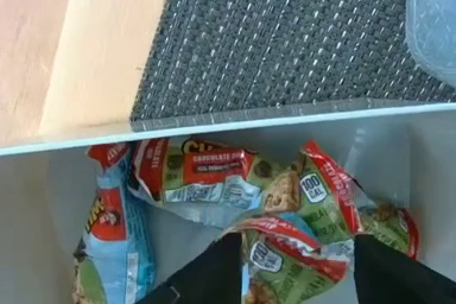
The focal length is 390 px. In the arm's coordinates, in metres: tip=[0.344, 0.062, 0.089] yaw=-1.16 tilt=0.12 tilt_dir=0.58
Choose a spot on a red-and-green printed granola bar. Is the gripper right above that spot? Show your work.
Red-and-green printed granola bar: pixel (284, 267)
Spot straight below the gripper: (295, 230)
Error right in the picture ≈ -0.004 m
Error up in the picture ≈ -0.014 m
Picture right, in the arm's axes = (cos(yaw), sin(yaw)) = (cos(-1.16), sin(-1.16)) = (0.399, -0.917)
Picture up, in the arm's axes = (-sin(yaw), cos(yaw)) = (0.917, 0.399)
Move = error right × picture right + error up × picture up = -0.004 × (0.399, -0.917) + (-0.014) × (0.917, 0.399) = (-0.014, -0.002) m
Target = tip + move = (0.344, 0.062) + (-0.014, -0.002) = (0.330, 0.060) m
Distance to move = √((-0.014)² + (-0.002)²) = 0.014 m
Lined up (within 0.02 m)? 0.014 < 0.02, so yes
